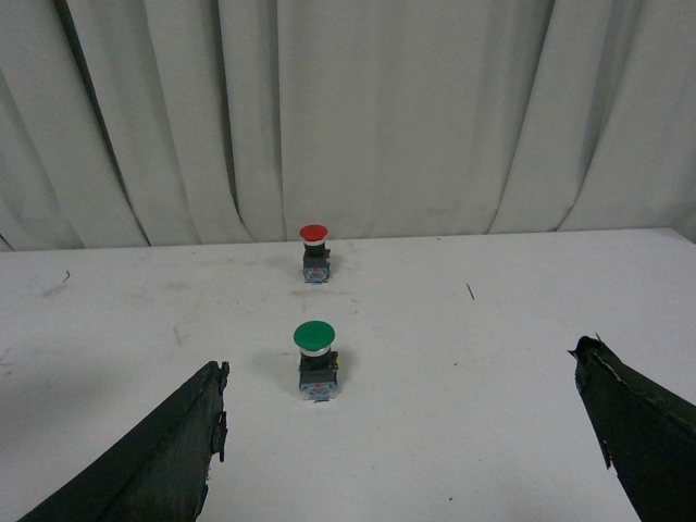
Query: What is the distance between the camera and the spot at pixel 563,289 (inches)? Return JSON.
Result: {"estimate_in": 23.0}
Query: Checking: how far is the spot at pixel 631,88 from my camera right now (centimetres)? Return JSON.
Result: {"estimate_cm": 57.5}
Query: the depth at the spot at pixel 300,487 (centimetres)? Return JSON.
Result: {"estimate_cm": 35.4}
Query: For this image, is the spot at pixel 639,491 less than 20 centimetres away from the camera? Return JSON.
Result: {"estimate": true}
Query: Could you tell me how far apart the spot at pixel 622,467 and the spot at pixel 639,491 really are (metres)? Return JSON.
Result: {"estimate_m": 0.005}
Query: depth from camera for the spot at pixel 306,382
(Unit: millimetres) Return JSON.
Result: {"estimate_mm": 411}
